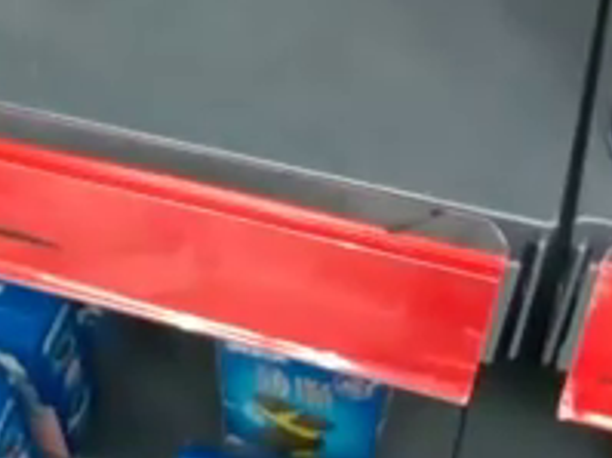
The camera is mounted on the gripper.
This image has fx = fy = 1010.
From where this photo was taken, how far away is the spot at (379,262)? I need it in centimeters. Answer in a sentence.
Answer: The estimated depth of the spot at (379,262) from the camera is 24.3 cm.
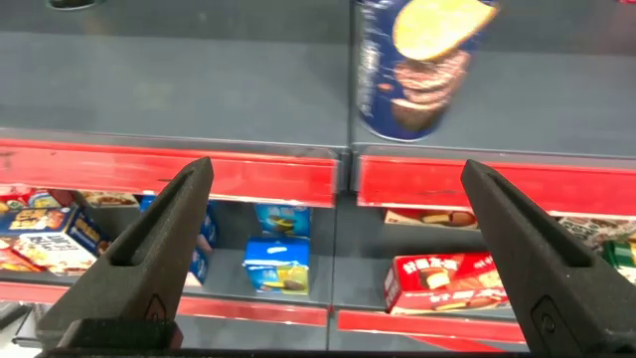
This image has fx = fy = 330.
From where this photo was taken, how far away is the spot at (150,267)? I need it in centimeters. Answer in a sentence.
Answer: The estimated depth of the spot at (150,267) from the camera is 7.5 cm.
